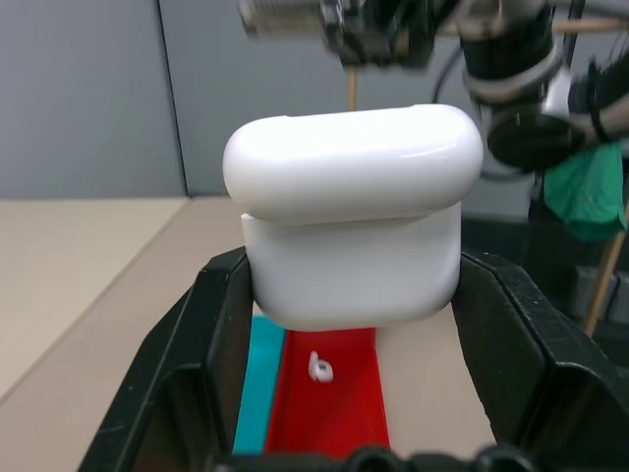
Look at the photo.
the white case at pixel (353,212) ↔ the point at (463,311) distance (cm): 4
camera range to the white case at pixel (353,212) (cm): 8
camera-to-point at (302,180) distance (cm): 7
